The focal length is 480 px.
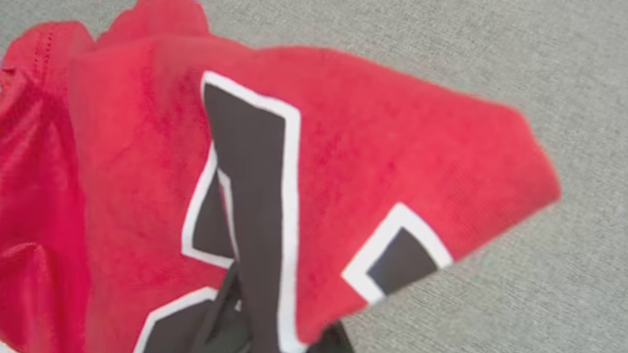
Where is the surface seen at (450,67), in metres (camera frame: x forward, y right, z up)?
(0.262, 0.069, 0.055)

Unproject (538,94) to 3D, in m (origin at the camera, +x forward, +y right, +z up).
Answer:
(0.265, 0.114, 0.042)

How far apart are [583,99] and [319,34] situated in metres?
0.14

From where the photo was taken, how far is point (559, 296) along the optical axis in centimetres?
22.7

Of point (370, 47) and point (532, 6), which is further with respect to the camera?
point (532, 6)

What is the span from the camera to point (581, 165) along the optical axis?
253mm

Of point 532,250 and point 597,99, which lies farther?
point 597,99

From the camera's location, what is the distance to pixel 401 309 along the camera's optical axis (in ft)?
0.70

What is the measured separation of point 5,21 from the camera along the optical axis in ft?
0.76

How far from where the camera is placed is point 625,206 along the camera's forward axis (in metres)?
0.25

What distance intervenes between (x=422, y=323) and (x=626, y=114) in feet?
0.53

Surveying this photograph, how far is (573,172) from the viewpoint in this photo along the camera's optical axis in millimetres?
251

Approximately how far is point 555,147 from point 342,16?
4.95 inches

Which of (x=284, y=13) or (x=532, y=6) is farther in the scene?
(x=532, y=6)

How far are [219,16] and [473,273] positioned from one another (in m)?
0.18

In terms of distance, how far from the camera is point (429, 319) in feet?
0.70

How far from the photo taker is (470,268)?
0.735ft

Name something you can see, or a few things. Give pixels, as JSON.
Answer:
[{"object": "garment", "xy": [176, 200]}]
